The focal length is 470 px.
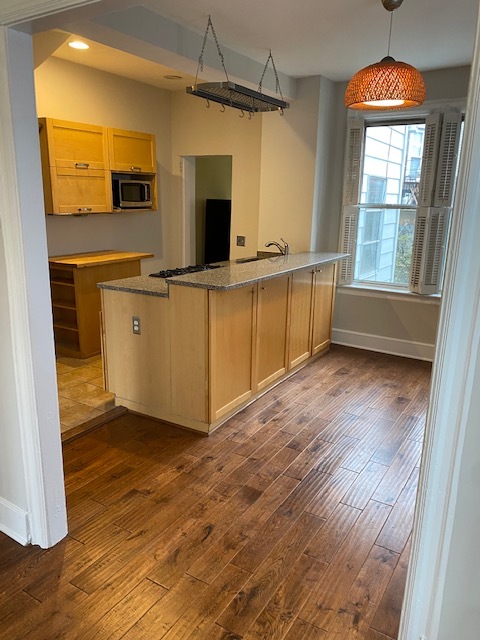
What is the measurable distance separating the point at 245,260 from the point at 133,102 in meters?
2.23

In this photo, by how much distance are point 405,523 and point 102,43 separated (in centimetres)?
328

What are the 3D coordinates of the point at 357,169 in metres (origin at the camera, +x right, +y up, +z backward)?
(1.18, 1.52, -4.73)

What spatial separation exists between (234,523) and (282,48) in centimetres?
342

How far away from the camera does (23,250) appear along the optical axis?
1.79 meters

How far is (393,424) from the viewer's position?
11.0ft

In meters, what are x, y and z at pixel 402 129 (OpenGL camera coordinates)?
(1.57, 1.84, -4.55)

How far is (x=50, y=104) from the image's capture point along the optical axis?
4242 millimetres

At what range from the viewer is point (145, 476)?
8.70ft

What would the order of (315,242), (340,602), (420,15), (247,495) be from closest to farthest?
(340,602), (247,495), (420,15), (315,242)

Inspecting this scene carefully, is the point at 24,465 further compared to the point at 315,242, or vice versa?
the point at 315,242

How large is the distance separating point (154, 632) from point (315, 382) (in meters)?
2.66

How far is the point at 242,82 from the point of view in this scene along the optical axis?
394 cm

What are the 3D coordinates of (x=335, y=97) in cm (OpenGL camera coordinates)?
(96, 223, -470)

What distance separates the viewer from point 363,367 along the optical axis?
14.8ft

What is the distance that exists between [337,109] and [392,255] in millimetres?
1576

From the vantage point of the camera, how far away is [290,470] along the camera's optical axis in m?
2.75

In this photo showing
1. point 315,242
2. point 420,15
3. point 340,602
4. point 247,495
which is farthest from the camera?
point 315,242

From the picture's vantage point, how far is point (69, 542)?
2133 millimetres

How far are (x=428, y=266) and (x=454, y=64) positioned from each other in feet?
5.74

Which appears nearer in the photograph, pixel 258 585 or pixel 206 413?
pixel 258 585

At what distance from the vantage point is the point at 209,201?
21.3ft

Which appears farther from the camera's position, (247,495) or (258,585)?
(247,495)
